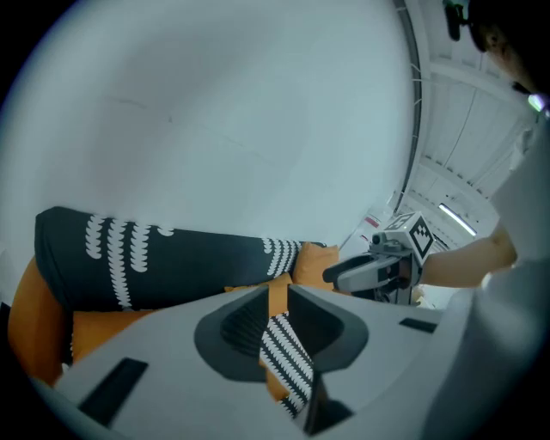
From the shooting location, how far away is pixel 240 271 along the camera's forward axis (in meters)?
0.493

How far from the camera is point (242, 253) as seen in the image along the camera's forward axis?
48.6cm

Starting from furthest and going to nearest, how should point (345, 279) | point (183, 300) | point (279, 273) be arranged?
1. point (279, 273)
2. point (183, 300)
3. point (345, 279)

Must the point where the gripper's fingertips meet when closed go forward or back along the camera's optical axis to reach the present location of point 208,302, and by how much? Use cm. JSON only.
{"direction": "back", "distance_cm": 4.0}

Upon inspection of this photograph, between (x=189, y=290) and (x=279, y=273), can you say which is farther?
(x=279, y=273)

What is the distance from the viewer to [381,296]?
0.592 ft

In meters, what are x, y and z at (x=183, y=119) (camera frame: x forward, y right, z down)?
(0.216, -0.213, -0.237)

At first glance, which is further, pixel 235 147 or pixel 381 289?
pixel 235 147

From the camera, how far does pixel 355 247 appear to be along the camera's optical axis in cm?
143.8

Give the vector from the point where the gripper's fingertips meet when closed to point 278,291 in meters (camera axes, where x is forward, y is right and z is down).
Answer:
(0.456, 0.009, 0.277)

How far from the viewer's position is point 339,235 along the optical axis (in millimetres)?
1250

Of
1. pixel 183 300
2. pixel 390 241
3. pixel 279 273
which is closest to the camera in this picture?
pixel 390 241

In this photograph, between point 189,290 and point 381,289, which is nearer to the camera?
point 381,289

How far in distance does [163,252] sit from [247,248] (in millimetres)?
289

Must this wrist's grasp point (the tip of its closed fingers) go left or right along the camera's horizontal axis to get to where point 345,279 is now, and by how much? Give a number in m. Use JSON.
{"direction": "right", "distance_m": 0.083}

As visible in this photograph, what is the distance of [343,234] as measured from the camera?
1.294 meters

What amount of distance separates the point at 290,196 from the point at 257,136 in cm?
28.7

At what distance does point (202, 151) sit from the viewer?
28.5cm

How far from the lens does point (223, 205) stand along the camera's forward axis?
405mm

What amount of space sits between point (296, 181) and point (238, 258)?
39.0 centimetres

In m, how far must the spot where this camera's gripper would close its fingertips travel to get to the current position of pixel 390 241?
0.203

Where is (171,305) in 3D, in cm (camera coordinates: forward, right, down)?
(33.6, -36.7, 29.6)

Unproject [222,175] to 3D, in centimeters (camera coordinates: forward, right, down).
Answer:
(35.2, -15.6, -13.5)

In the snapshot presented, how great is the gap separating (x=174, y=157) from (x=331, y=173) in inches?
26.02

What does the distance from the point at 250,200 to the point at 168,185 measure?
0.867 feet

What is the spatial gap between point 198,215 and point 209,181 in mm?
110

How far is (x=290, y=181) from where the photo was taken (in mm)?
511
